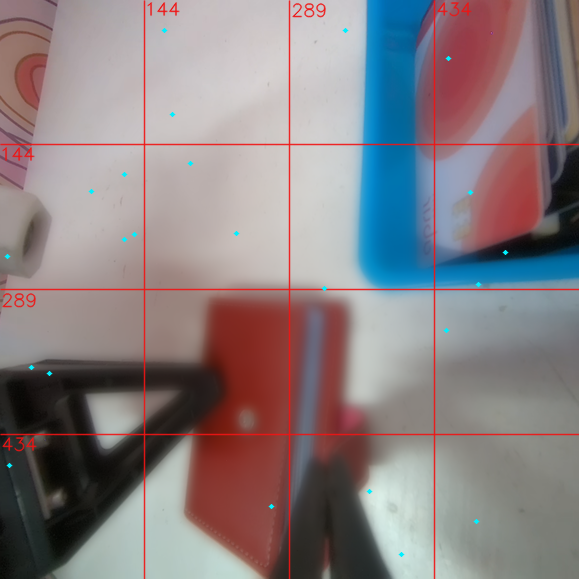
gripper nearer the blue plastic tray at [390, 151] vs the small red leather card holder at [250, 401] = small red leather card holder
